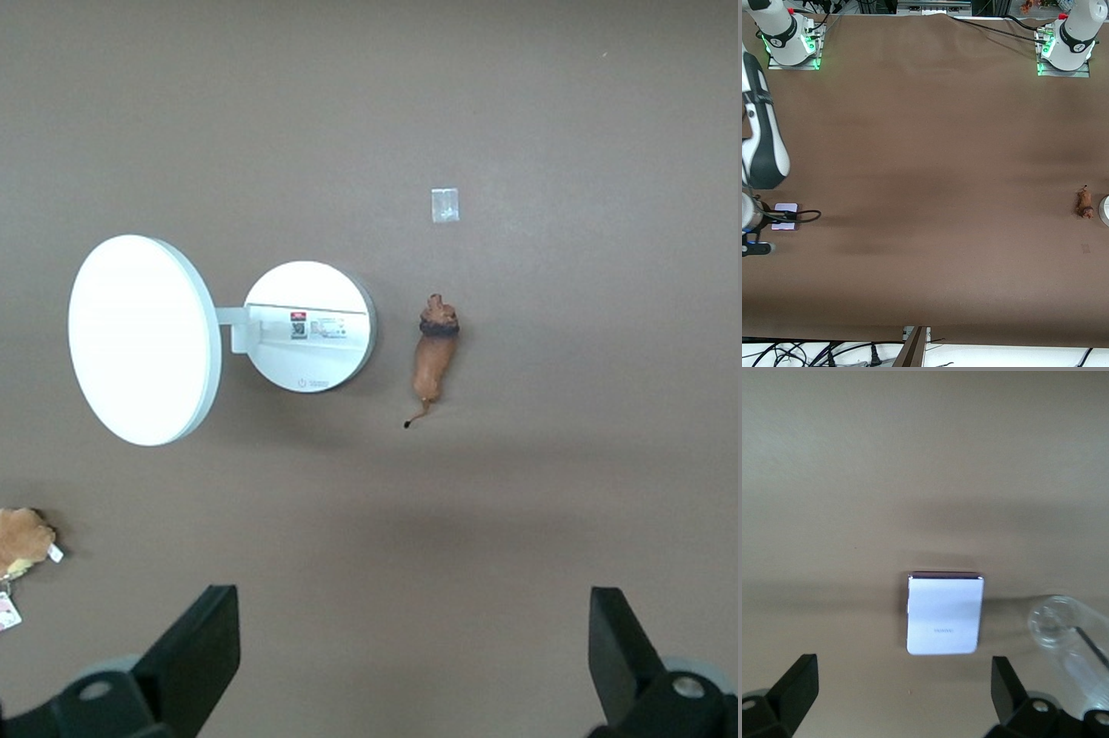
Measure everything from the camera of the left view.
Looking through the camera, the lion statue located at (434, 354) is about 505 millimetres away.
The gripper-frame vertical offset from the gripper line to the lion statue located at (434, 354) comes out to 50 millimetres up.
